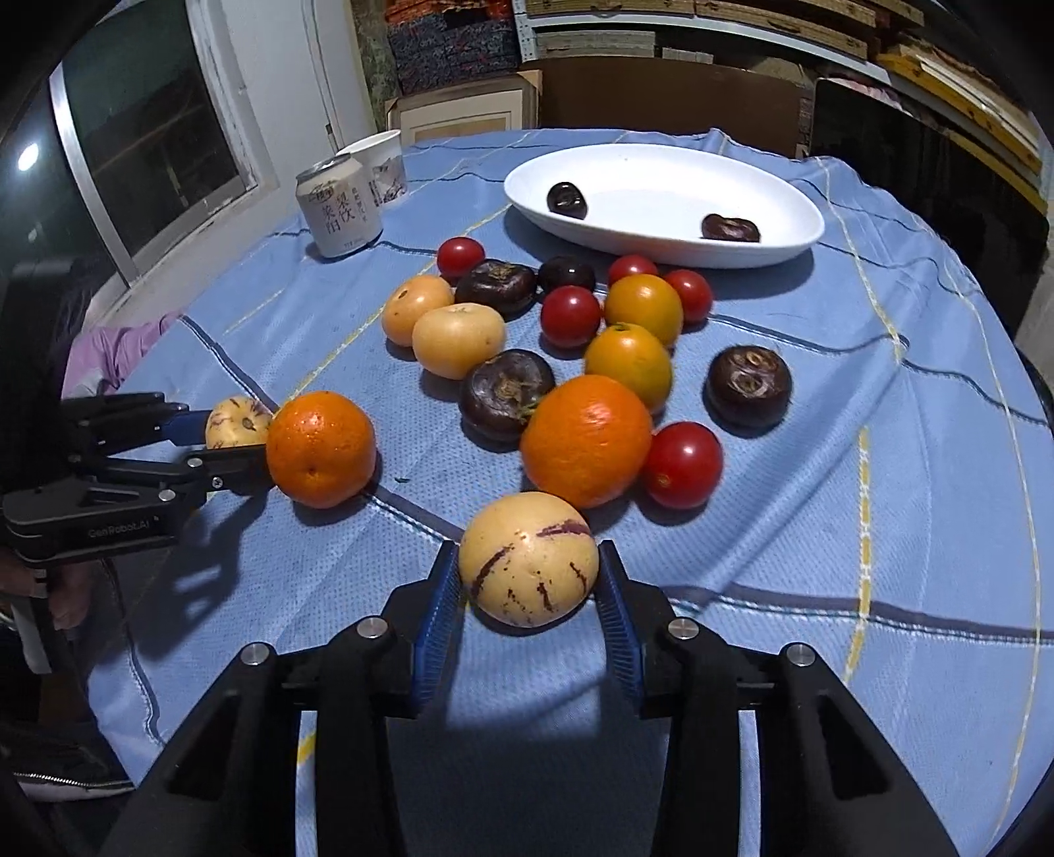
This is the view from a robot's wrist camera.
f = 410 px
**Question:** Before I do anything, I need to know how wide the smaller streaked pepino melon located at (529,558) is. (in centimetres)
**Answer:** 3.8 centimetres.

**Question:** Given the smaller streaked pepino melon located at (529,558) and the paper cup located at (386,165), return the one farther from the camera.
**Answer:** The paper cup.

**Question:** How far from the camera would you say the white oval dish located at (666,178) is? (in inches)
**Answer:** 12.5 inches.

